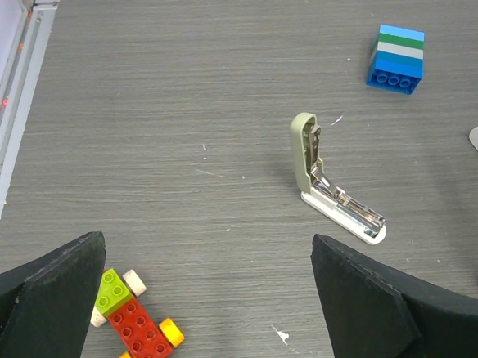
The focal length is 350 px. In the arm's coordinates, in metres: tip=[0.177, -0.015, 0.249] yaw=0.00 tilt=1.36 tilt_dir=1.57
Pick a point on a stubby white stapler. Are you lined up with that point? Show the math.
Stubby white stapler: at (322, 195)
Where the gripper would land, going straight down: (209, 325)
Error right in the picture ~ 0.127 m
Error up in the picture ~ 0.135 m
Picture right, in the arm's axes = (cos(yaw), sin(yaw)) = (cos(0.00), sin(0.00)) = (1.000, 0.000)
Picture up, in the arm's axes = (-sin(yaw), cos(yaw)) = (0.000, 1.000)
Move = error right * picture right + error up * picture up = 0.127 * (1.000, 0.000) + 0.135 * (0.000, 1.000) = (0.127, 0.135) m
Target = tip + move = (0.177, -0.015) + (0.127, 0.135) = (0.304, 0.120) m
Distance to move = sqrt(0.127**2 + 0.135**2) = 0.185 m
Lined up (within 0.02 m)? 0.185 >= 0.02, so no
